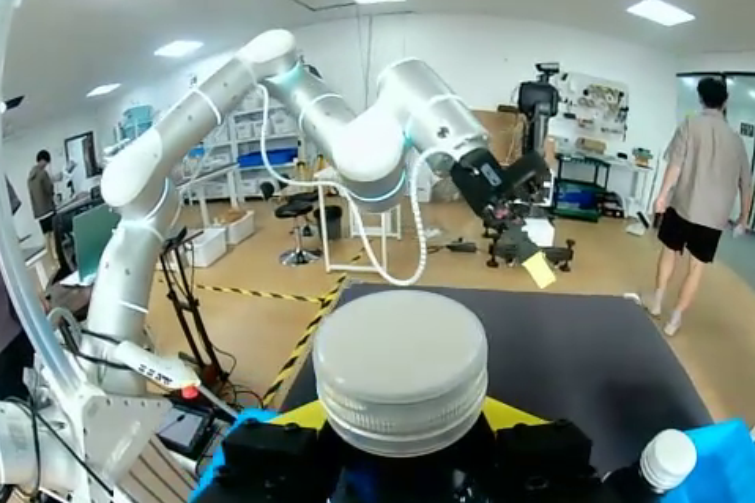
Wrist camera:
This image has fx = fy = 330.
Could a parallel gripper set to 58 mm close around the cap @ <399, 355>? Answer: yes
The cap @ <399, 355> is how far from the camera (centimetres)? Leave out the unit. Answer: 7.5
